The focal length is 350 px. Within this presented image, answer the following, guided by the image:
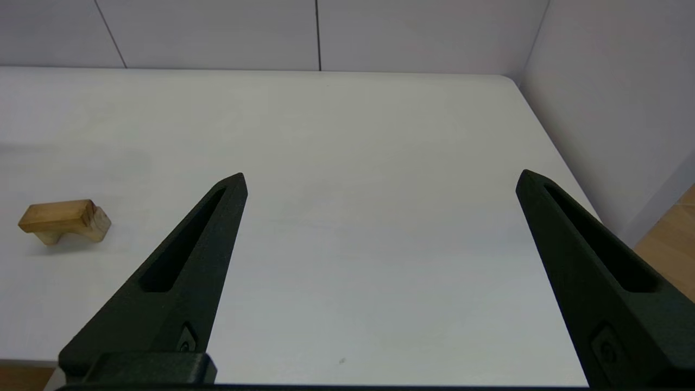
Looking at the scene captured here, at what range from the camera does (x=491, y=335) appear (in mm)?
318

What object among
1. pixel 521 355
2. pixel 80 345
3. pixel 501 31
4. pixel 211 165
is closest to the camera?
pixel 80 345

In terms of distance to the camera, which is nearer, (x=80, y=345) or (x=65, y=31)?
(x=80, y=345)

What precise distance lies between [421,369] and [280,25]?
1.902 feet

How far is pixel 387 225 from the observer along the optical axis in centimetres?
41.5

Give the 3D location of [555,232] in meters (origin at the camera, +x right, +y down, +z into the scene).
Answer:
(0.058, 0.010, 0.098)

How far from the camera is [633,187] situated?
0.358 metres

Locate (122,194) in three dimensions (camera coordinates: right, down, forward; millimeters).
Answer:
(-288, -1, 444)

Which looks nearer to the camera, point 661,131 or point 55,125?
point 661,131

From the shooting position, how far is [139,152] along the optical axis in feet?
1.656

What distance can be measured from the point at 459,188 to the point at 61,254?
473 mm

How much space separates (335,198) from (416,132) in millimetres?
192

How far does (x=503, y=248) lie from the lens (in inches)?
15.49

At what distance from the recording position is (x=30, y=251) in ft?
1.247

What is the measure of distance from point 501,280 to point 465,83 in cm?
43.3

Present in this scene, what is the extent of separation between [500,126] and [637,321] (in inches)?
21.65

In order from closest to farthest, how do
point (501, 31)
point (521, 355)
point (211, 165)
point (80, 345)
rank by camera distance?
point (80, 345), point (521, 355), point (211, 165), point (501, 31)

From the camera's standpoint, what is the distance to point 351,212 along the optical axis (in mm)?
428

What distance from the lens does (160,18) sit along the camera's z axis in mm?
619

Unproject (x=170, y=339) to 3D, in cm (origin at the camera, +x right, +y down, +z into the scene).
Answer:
(-3.6, 2.9, 7.1)

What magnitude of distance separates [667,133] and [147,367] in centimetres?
43.2

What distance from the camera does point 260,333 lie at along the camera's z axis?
31.4 cm

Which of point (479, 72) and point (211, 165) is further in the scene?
point (479, 72)
